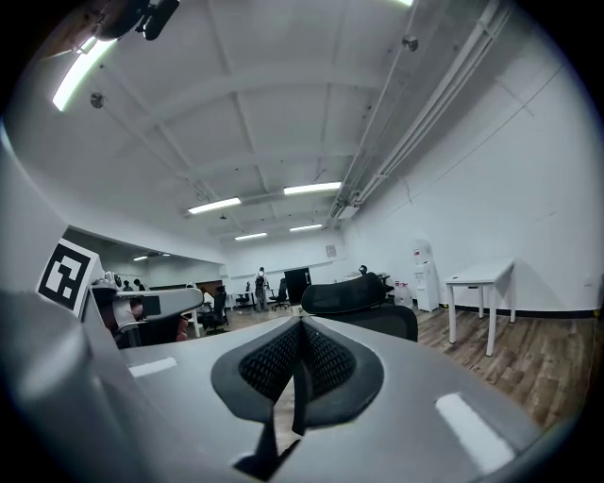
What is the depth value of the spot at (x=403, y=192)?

2.61 meters

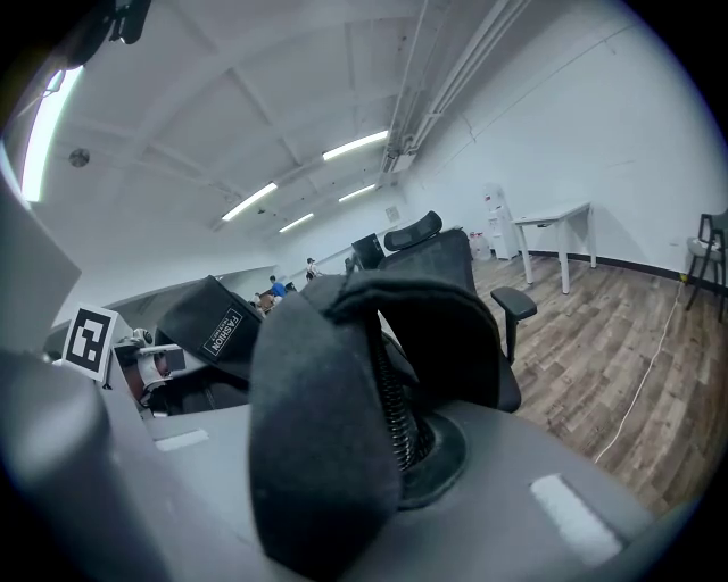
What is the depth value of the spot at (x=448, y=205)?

3.75 meters

